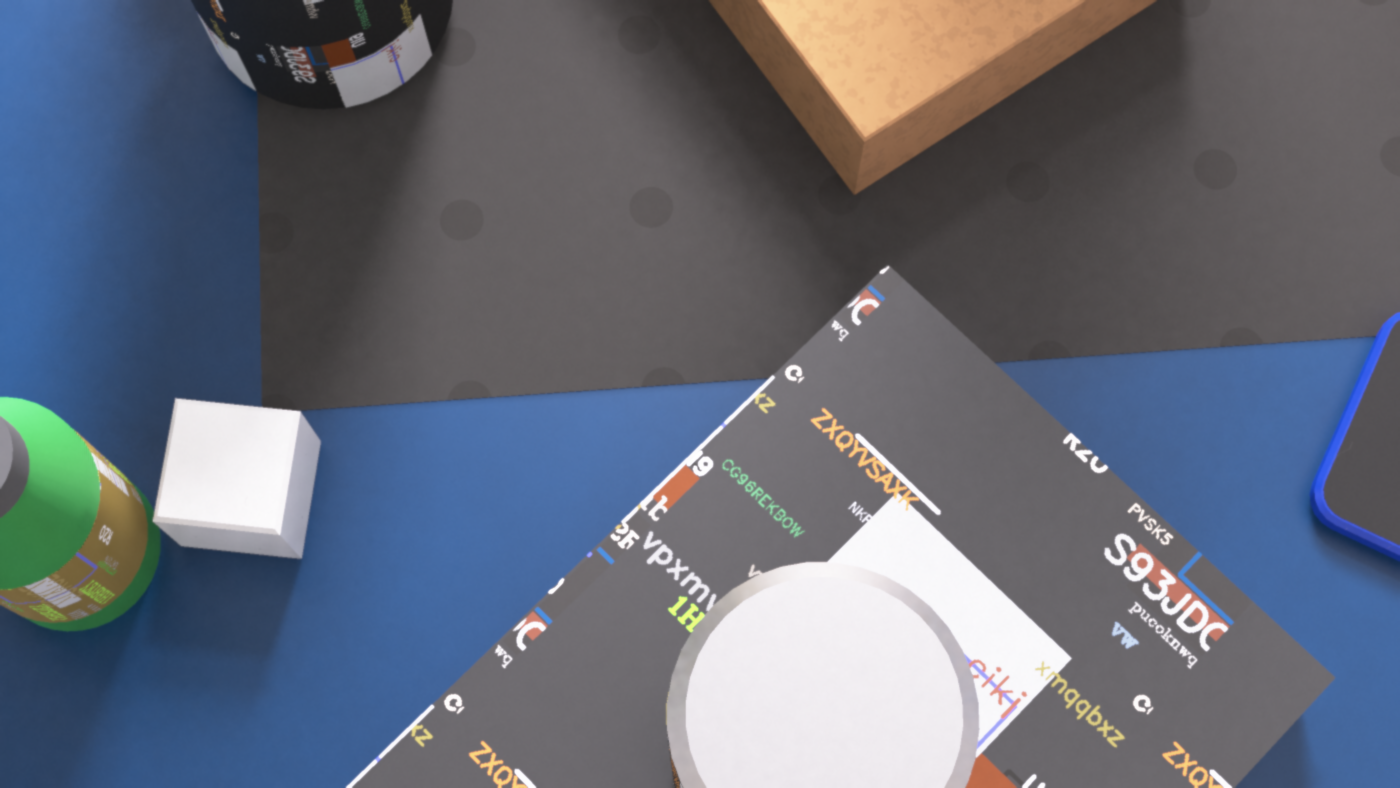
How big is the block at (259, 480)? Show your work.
Real size ≈ 4.3 cm
Opposite edges: (162, 470), (312, 486)
Size in pixels = √((312 - 162)² + (486 - 470)²) = 151 px
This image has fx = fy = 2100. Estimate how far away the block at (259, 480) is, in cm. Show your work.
Distance = focal length · real size / size in pixels = 2100 · 4.3 / 151 = 59.8 cm
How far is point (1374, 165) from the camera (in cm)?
63.1
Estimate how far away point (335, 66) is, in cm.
60.3
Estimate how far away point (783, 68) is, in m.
0.617
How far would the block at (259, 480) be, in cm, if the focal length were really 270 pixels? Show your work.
Distance = focal length · real size / size in pixels = 270 · 4.3 / 151 = 7.7 cm
